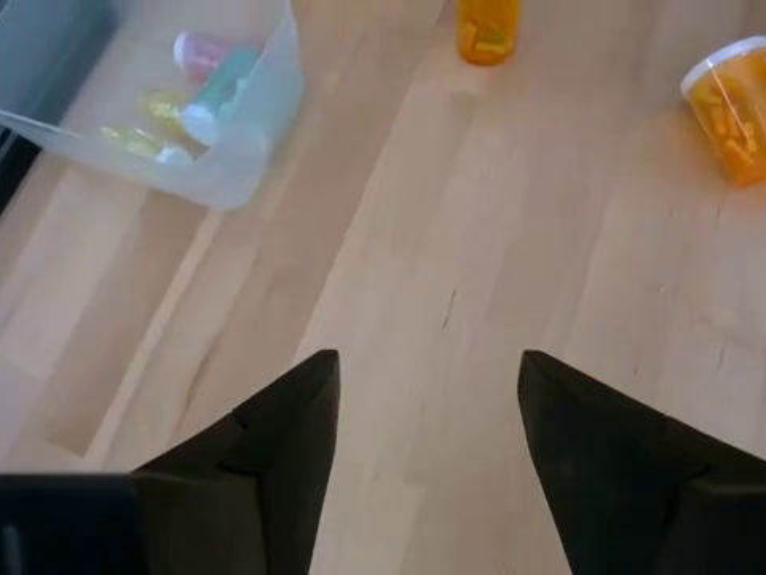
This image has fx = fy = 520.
Tool tip moves 10 cm along its heading. Still short of the white cap at x=757, y=42 afterwards?
1: No
2: Yes

2

How far apart are the fingertips and the pink vial?
1: 64.3 cm
2: 33.3 cm
3: 124.1 cm
4: 17.3 cm

2

you need to point at the white cap at x=757, y=42 - up or down in your camera picture?
1: up
2: down

1

lateral delta fingertips to the white cap at x=757, y=42
1: left 19.0 cm
2: right 19.0 cm

2

